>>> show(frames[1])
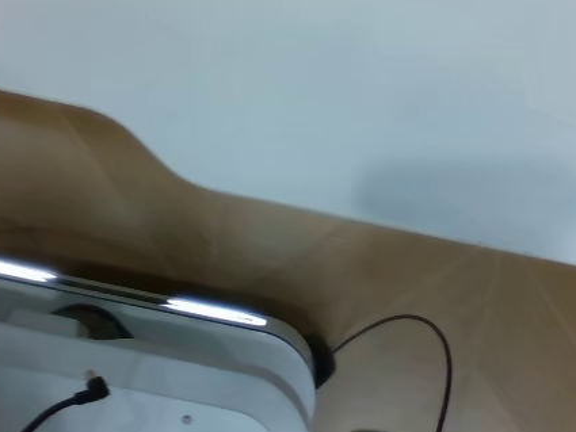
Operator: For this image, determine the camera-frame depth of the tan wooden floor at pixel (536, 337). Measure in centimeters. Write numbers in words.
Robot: One hundred twenty centimetres.
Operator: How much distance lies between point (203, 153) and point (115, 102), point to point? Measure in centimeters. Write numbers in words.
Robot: Five centimetres.
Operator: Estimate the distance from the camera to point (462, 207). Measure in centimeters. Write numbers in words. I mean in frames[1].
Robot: Thirty-nine centimetres.
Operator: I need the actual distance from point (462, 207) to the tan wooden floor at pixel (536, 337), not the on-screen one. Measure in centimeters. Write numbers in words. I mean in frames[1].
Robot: Eighty-eight centimetres.
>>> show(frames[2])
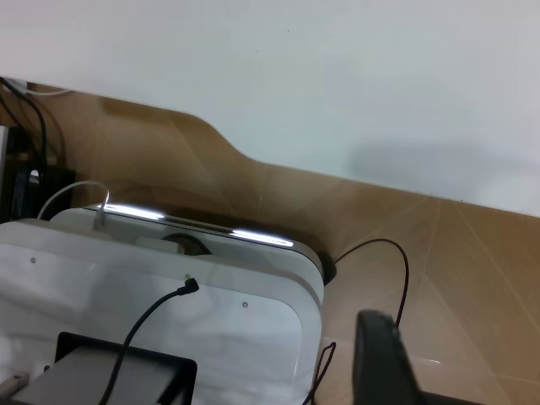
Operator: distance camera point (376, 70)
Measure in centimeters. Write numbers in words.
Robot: Thirty-seven centimetres.
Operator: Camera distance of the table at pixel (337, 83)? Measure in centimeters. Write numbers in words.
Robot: Thirty-eight centimetres.
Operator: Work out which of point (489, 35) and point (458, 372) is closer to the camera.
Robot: Point (489, 35).
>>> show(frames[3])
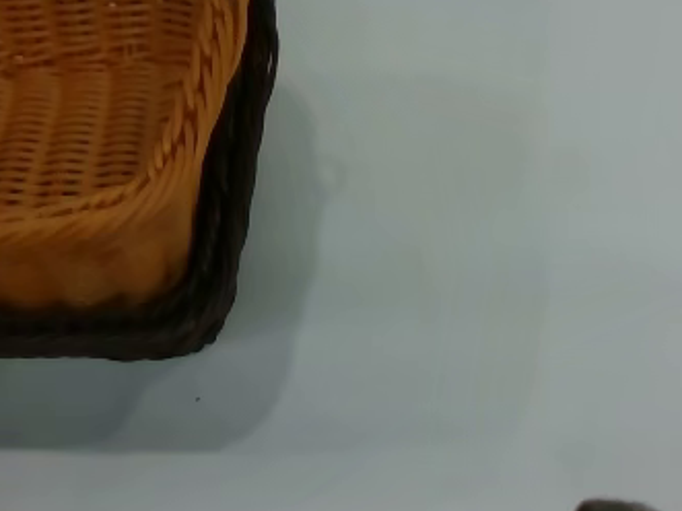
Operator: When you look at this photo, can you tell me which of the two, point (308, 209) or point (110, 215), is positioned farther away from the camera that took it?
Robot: Point (308, 209).
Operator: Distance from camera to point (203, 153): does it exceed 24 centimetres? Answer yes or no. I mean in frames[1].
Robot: Yes.
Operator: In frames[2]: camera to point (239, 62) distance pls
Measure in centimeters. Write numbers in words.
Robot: Thirty-nine centimetres.
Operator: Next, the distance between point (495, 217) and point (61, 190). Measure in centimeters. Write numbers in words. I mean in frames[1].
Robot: Ninety-one centimetres.
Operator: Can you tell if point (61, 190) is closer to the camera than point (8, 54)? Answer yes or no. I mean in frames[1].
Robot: No.
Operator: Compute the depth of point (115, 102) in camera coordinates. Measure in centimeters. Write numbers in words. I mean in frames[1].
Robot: Thirty-nine centimetres.
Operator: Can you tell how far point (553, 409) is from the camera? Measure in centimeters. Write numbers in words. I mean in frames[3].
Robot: Fifty-one centimetres.
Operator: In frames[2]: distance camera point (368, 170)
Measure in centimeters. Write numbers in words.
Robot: Thirty-nine centimetres.
